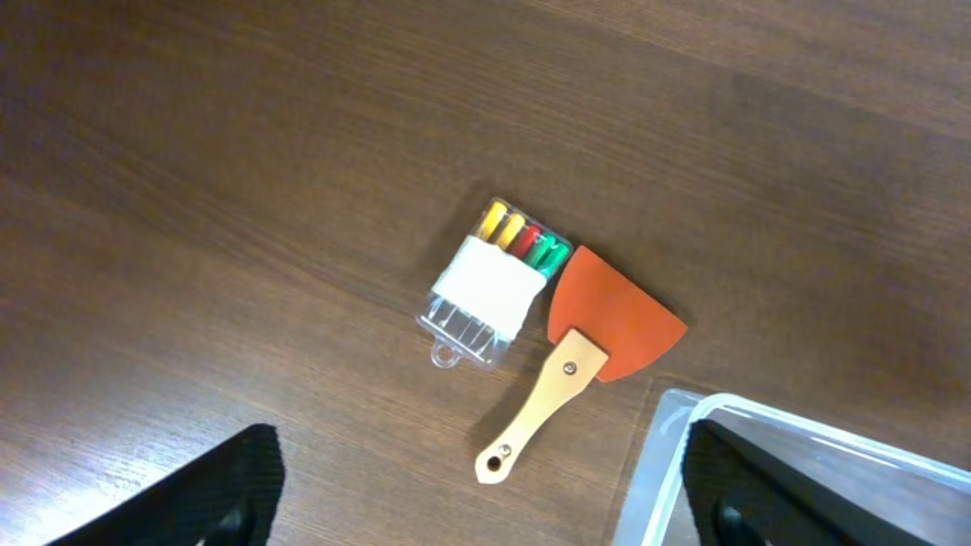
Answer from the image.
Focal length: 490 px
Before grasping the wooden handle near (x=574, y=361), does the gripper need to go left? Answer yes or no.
No.

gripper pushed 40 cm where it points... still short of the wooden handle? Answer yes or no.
No.

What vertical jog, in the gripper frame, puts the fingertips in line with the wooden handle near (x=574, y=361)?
Down by 14.3 cm.

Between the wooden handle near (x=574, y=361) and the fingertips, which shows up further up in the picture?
The wooden handle near (x=574, y=361).

